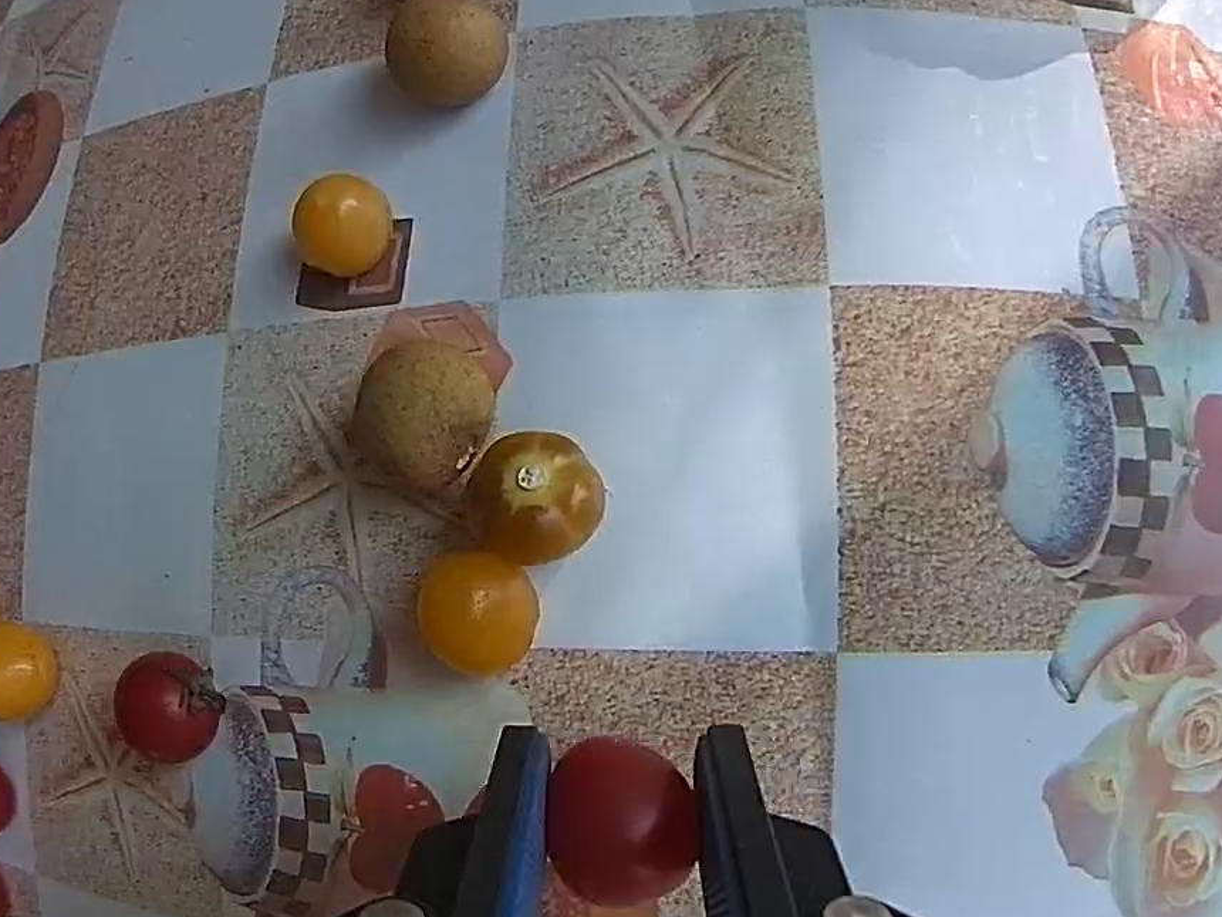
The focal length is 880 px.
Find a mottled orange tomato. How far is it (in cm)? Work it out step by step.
Location: (536, 498)
Edge pixels: (493, 549), (579, 445)
Span in the image = sqrt((579 - 493)^2 + (549 - 445)^2) = 135 px
Physical span: about 2.2 cm
Depth = focal length * physical span / span in the image = 880 * 2.2 / 135 = 14.3 cm
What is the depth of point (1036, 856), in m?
0.140
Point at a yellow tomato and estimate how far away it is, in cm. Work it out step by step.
Location: (476, 612)
Edge pixels: (414, 598), (537, 629)
Span in the image = sqrt((537 - 414)^2 + (629 - 598)^2) = 127 px
Physical span: about 2.2 cm
Depth = focal length * physical span / span in the image = 880 * 2.2 / 127 = 15.2 cm
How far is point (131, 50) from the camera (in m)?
0.193
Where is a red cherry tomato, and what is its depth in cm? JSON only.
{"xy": [621, 821], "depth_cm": 11.1}
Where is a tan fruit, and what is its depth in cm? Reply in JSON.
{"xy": [422, 413], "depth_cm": 14.2}
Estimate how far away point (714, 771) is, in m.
0.105
